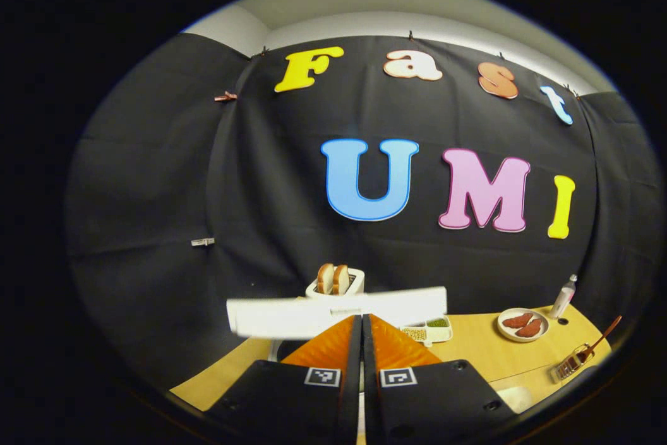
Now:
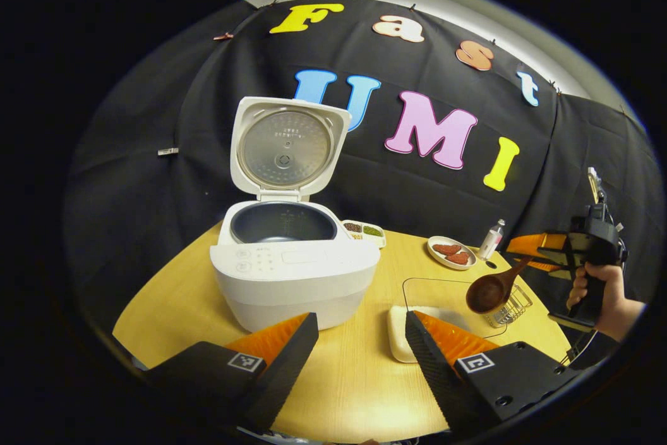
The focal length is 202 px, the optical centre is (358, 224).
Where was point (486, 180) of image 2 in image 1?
[550, 232]
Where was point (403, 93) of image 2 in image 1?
[447, 153]
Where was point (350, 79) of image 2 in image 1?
[383, 146]
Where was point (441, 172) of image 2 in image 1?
[504, 238]
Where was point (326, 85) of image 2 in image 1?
[359, 158]
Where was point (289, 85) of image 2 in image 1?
[317, 161]
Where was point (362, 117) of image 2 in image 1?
[407, 194]
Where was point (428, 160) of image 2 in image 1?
[489, 230]
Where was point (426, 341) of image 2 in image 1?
on the gripper
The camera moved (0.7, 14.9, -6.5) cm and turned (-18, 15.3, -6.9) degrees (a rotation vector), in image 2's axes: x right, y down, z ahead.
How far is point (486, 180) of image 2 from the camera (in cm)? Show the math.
In image 1: (550, 232)
Lens distortion: too large to triangulate
Depth by eye ≈ 76.1 cm
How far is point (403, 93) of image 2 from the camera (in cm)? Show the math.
In image 1: (447, 153)
Lens distortion: too large to triangulate
Depth by eye ≈ 60.6 cm
